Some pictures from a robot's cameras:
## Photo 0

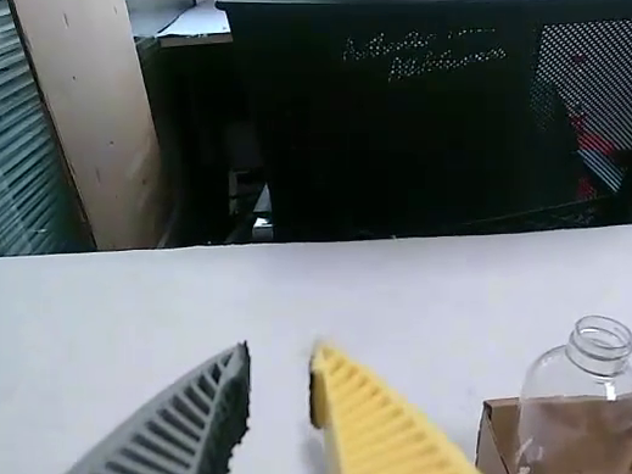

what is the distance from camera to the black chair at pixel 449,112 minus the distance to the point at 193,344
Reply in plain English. Behind the point at 193,344, at a greater camera distance, sits the black chair at pixel 449,112, by 0.192 m.
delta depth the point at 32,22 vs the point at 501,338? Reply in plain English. Behind the point at 501,338, at a greater camera distance, sits the point at 32,22, by 0.594 m.
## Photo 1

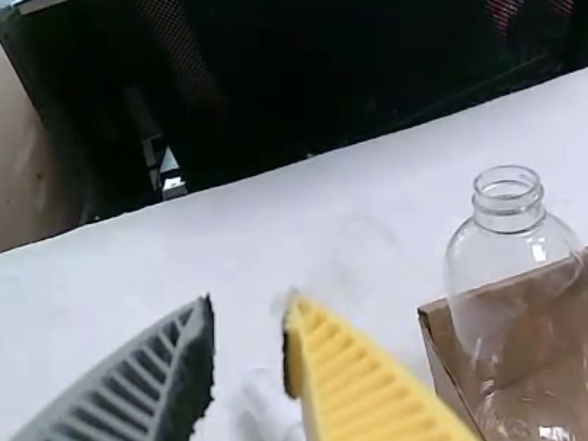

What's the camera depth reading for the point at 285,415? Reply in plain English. The z-distance from the camera to the point at 285,415 is 0.269 m.
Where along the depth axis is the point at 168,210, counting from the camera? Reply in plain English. The point at 168,210 has a depth from the camera of 0.459 m.
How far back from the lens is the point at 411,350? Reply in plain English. From the lens, the point at 411,350 is about 0.302 m away.
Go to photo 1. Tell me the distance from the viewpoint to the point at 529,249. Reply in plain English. The distance between the lens and the point at 529,249 is 0.192 m.
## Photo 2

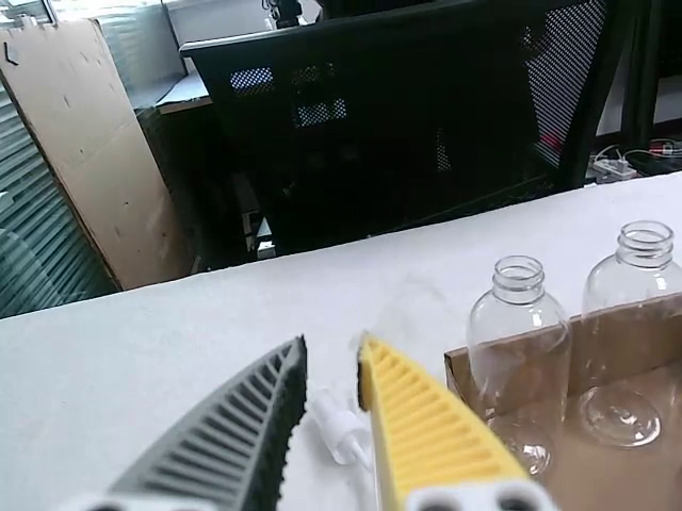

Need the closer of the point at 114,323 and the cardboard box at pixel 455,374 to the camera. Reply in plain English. Out of the point at 114,323 and the cardboard box at pixel 455,374, closest to the camera is the cardboard box at pixel 455,374.
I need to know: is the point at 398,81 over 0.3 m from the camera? Yep.
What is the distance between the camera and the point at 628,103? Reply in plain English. Seen from the camera, the point at 628,103 lies at a depth of 1.882 m.
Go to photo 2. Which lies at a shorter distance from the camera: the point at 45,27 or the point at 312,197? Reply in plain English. Of the point at 45,27 and the point at 312,197, the camera is closer to the point at 312,197.
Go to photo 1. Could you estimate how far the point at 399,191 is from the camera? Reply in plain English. From where the picture was taken, the point at 399,191 is about 0.407 m away.
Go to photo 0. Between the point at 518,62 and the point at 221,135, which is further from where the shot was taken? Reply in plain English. Seen from the camera, of the point at 221,135 and the point at 518,62 the further one is the point at 221,135.
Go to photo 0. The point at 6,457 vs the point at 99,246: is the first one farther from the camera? Nope.
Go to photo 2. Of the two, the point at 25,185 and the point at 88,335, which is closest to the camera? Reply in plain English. Depth-wise, of the point at 25,185 and the point at 88,335, the nearer is the point at 88,335.
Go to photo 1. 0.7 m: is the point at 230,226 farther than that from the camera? Nope.
